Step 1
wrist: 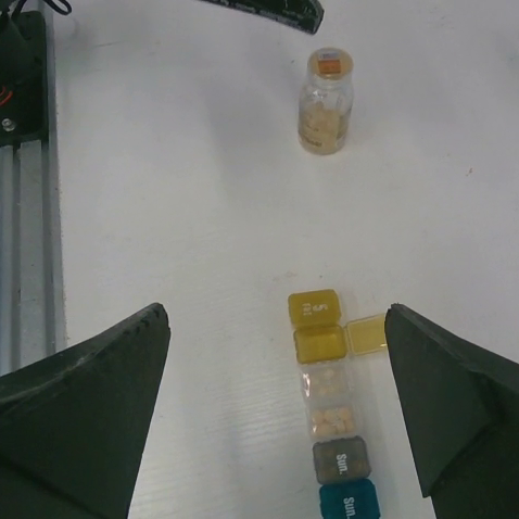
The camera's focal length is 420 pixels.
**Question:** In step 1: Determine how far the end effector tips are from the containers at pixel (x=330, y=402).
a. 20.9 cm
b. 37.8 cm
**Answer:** a

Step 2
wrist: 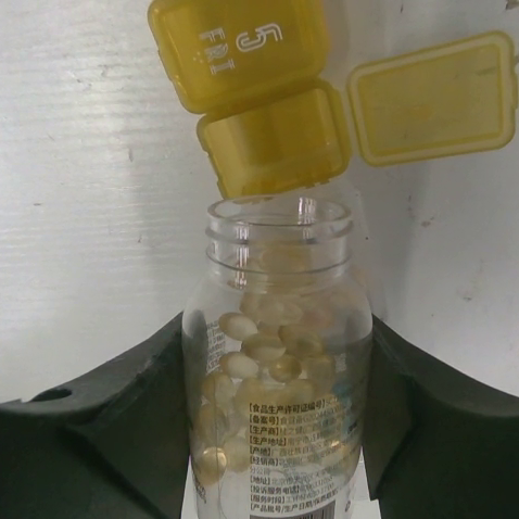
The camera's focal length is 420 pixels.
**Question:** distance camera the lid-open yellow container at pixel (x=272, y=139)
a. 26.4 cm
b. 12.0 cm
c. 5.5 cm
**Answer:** b

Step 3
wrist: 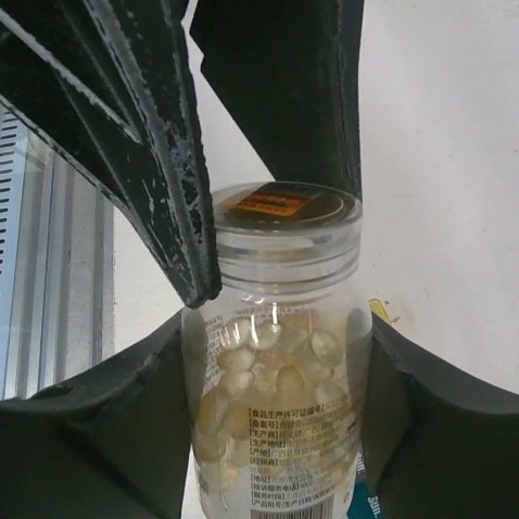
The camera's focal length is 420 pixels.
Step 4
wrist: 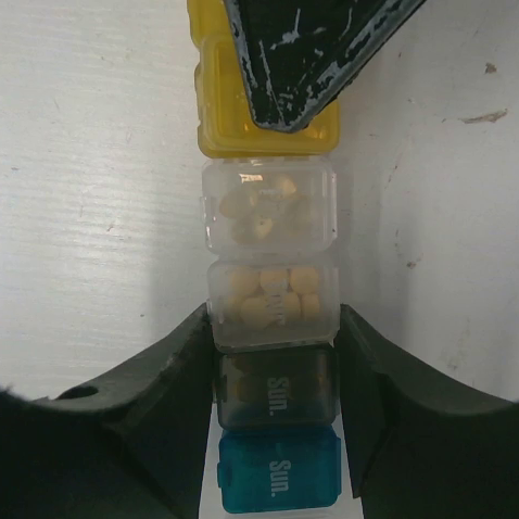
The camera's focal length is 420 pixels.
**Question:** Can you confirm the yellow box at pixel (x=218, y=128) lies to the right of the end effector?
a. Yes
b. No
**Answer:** b

